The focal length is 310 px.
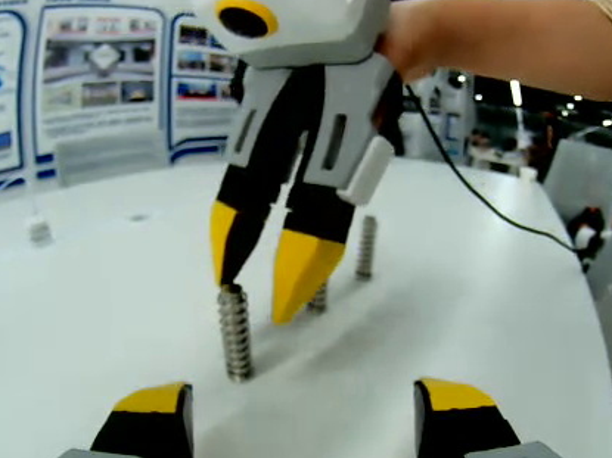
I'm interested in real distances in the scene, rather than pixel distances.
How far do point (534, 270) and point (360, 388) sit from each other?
290 millimetres

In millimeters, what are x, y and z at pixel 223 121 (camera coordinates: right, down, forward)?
(-673, -889, 2408)

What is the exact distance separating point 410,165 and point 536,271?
1005 millimetres

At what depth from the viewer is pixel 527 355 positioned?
0.554 ft

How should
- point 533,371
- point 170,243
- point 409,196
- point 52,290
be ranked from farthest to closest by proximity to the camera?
point 409,196
point 170,243
point 52,290
point 533,371

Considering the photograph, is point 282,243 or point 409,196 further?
point 409,196

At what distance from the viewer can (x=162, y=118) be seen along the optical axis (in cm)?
200.6

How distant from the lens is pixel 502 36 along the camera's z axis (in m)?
0.141

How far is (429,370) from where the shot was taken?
168mm

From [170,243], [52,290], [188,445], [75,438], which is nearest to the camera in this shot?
[188,445]

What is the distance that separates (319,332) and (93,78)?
217.4 cm

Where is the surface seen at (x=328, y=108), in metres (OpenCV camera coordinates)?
(0.010, -0.055, 0.134)

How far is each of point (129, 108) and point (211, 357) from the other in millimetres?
2176

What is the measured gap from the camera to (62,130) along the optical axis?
4.777 feet

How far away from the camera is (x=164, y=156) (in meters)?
1.070

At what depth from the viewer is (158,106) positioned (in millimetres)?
1951

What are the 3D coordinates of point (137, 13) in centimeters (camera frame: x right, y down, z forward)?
(-115.9, -152.6, 157.5)

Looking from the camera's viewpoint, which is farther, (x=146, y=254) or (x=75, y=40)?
(x=75, y=40)

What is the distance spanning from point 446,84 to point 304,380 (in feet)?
10.512

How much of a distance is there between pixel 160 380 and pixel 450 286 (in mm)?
253

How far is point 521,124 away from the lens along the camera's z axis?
3.240 metres

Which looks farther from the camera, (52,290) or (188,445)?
(52,290)

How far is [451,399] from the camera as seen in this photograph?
0.084 metres
